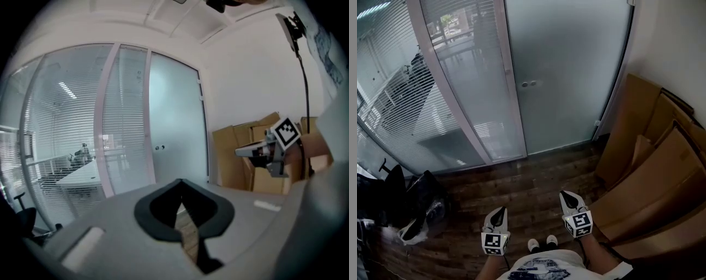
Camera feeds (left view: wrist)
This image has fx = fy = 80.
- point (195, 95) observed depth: 1.158 m
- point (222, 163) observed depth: 0.954 m
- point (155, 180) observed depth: 0.767 m
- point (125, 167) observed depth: 0.632 m
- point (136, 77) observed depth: 0.681 m
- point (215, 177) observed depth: 1.311 m
